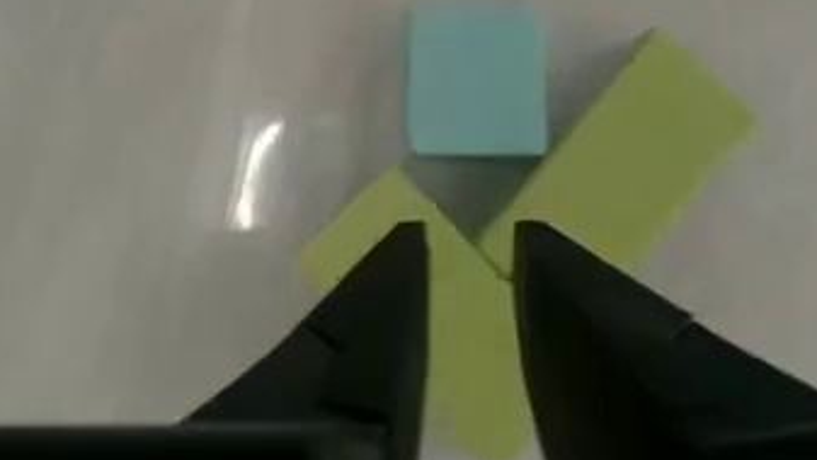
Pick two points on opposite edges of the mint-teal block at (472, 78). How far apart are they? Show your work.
Physical span: about 2.9 cm
Endpoints: (408, 78), (544, 78)
Span in the image = 544 - 408 = 136 px
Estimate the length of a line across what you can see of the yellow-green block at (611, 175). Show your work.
Physical span: about 2.7 cm
Endpoints: (567, 139), (670, 224)
Span in the image = sqrt((670 - 567)^2 + (224 - 139)^2) = 134 px
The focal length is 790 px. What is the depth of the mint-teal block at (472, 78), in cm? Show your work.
Distance = focal length * physical span / span in the image = 790 * 2.9 / 136 = 16.8 cm
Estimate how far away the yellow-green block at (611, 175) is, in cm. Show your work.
Distance = focal length * physical span / span in the image = 790 * 2.7 / 134 = 15.9 cm
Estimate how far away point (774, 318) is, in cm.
17.7
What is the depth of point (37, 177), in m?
0.174
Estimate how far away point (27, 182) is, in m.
0.174
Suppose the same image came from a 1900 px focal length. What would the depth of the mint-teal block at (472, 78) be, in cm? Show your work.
Distance = focal length * physical span / span in the image = 1900 * 2.9 / 136 = 40.5 cm
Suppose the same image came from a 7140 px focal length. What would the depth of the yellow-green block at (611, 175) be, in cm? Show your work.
Distance = focal length * physical span / span in the image = 7140 * 2.7 / 134 = 143.9 cm
